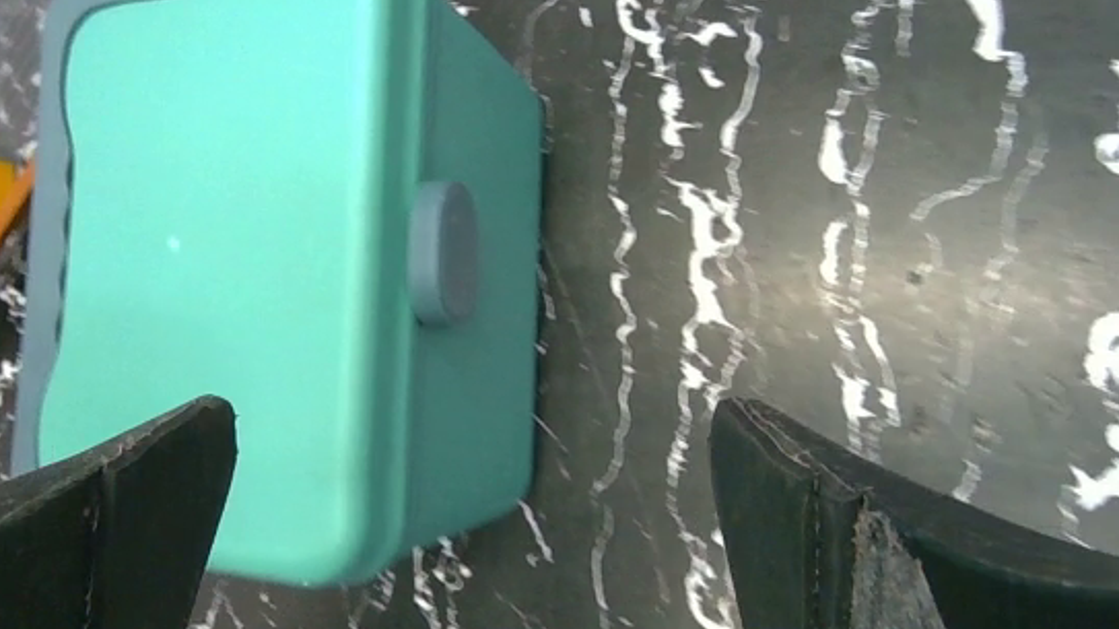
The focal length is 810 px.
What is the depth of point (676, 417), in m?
0.353
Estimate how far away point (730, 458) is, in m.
0.136
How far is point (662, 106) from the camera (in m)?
0.366
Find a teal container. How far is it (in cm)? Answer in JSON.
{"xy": [287, 194], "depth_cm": 25.2}
